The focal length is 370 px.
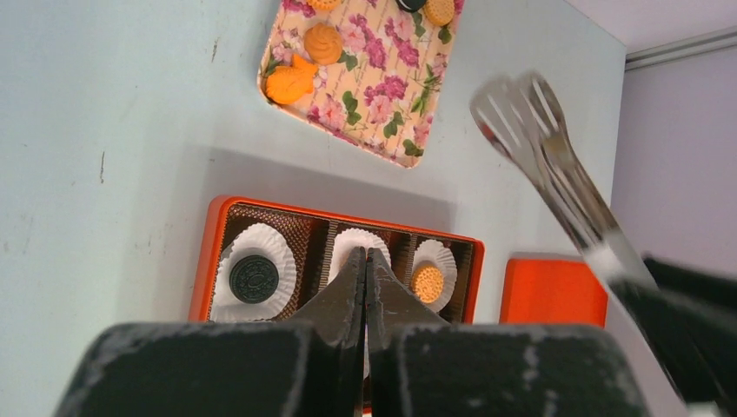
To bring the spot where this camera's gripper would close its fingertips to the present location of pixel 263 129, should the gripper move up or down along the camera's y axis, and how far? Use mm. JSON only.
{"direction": "up", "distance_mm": 97}

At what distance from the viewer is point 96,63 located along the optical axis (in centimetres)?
29.3

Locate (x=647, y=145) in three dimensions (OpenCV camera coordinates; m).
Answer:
(0.580, -0.135, 0.773)

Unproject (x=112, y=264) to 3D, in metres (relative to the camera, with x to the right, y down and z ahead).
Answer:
(-0.214, 0.045, 0.306)

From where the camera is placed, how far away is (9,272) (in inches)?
10.72

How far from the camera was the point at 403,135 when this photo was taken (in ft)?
1.51

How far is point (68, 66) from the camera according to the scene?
283 millimetres

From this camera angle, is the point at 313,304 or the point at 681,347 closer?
the point at 313,304

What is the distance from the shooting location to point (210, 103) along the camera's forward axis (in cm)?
34.0

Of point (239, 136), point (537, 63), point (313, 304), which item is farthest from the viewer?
point (537, 63)

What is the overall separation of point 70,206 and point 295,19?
0.26m

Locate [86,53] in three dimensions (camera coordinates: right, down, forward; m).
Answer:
(-0.222, -0.122, 0.289)

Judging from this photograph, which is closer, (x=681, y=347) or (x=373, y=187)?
(x=681, y=347)

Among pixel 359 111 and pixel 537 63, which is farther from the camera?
pixel 537 63

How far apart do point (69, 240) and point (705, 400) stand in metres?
0.45

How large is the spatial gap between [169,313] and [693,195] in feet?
2.90

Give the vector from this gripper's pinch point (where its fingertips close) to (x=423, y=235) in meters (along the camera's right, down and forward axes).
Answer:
(0.063, 0.012, 0.285)

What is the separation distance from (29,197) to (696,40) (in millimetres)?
1021

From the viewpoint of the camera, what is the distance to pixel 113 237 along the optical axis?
30.5cm

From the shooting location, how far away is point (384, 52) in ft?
1.43

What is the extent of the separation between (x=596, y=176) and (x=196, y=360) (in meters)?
0.84

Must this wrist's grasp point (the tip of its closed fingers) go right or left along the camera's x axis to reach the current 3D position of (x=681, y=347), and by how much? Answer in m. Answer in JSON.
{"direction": "right", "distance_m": 0.194}

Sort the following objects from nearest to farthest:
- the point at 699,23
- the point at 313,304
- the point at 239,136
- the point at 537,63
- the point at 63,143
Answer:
the point at 313,304 < the point at 63,143 < the point at 239,136 < the point at 537,63 < the point at 699,23

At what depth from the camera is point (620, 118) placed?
0.82m

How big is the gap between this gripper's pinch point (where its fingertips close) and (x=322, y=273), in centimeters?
22.5

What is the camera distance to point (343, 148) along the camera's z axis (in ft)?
1.37

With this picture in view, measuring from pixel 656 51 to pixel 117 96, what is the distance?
94.2cm
